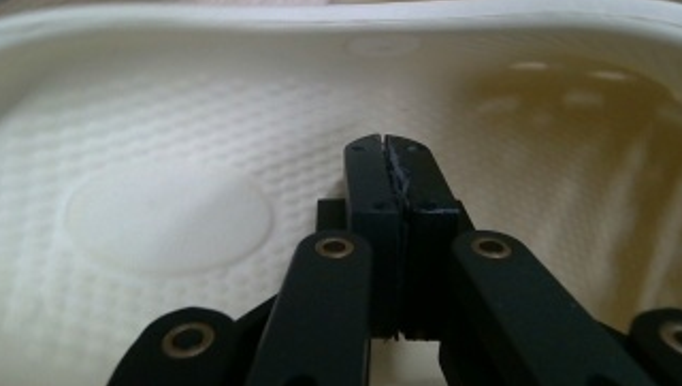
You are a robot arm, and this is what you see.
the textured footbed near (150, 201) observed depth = 11.2cm
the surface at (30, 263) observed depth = 10.1cm
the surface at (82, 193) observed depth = 10.8cm
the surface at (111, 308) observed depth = 10.3cm
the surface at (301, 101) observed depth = 13.0cm
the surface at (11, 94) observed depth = 9.9cm
